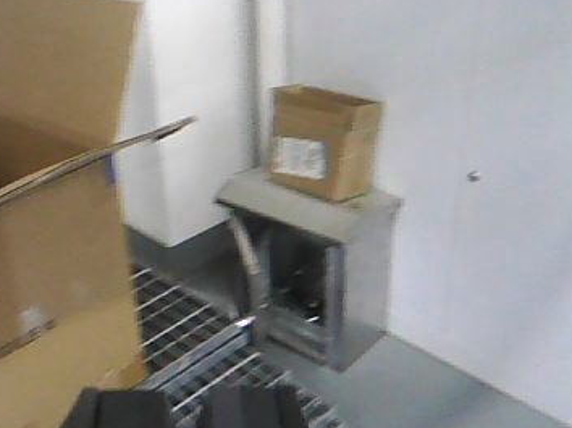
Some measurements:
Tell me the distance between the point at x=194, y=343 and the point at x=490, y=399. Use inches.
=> 24.3
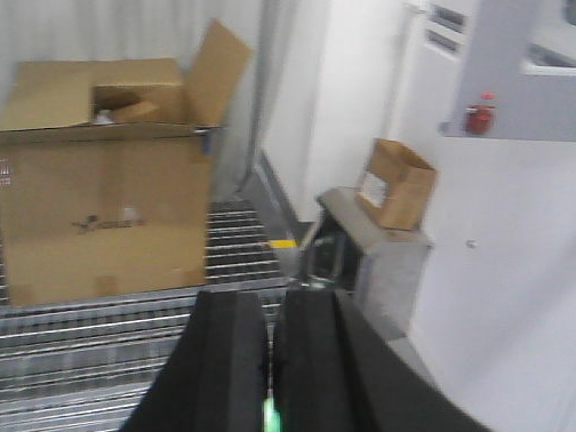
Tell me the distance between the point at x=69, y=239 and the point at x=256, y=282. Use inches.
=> 20.5
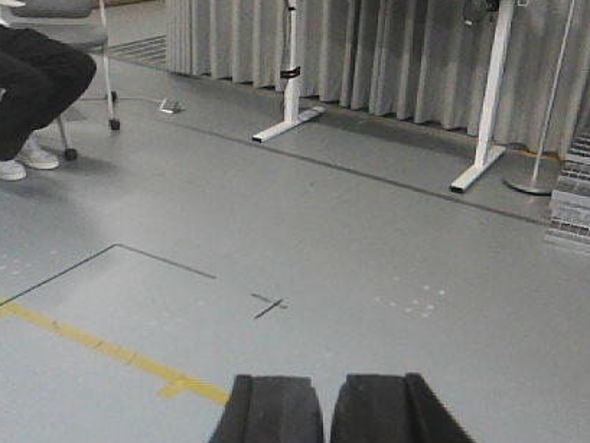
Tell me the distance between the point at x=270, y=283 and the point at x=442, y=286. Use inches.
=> 21.9
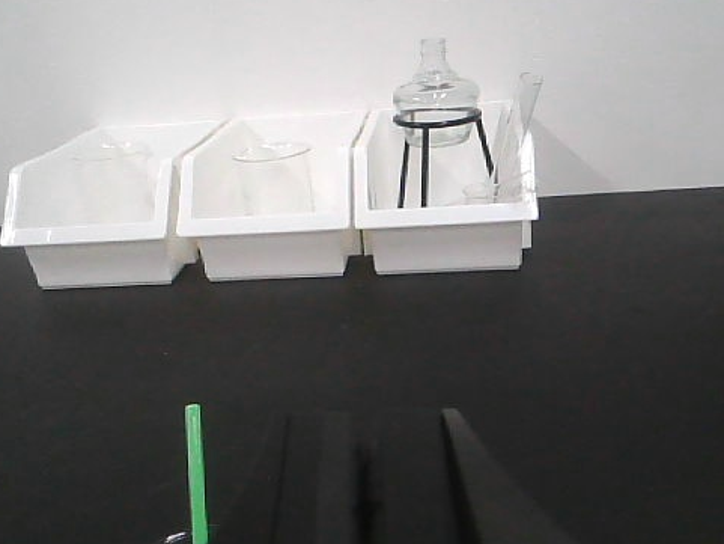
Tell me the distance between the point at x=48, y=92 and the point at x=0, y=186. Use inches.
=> 5.4
